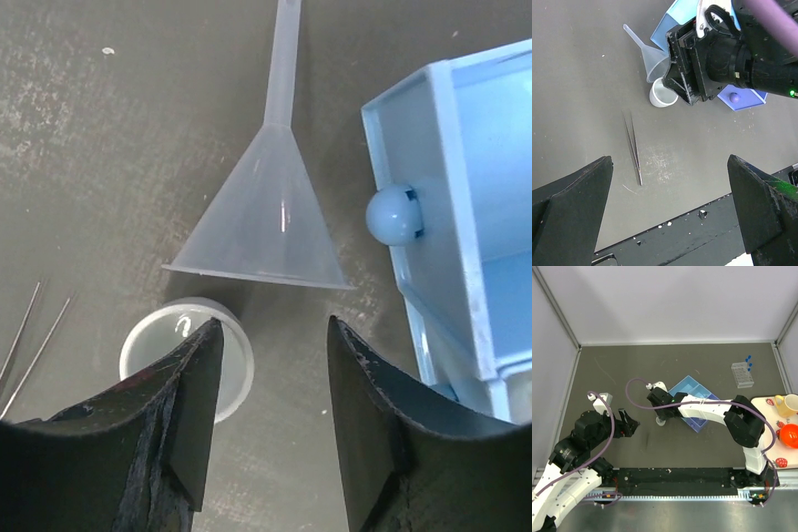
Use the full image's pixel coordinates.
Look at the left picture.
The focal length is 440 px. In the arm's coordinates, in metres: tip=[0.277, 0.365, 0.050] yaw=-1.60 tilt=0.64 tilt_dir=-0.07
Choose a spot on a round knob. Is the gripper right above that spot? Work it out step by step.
Round knob: at (393, 214)
Spot straight below the gripper: (273, 299)
Error right in the image: about 0.035 m
Error up in the image: about 0.040 m
Image right, in the arm's axes = (cos(yaw), sin(yaw)) = (cos(-1.60), sin(-1.60)) = (-0.029, -1.000)
Image up, in the arm's axes = (-sin(yaw), cos(yaw)) = (1.000, -0.029)
Move = error right * image right + error up * image up = 0.035 * (-0.029, -1.000) + 0.040 * (1.000, -0.029) = (0.039, -0.036) m
New position = tip + move = (0.277, 0.365) + (0.039, -0.036) = (0.316, 0.329) m
Length of the move = sqrt(0.039^2 + (-0.036)^2) = 0.053 m
Lined up (within 0.02 m)? 0.053 >= 0.02, so no
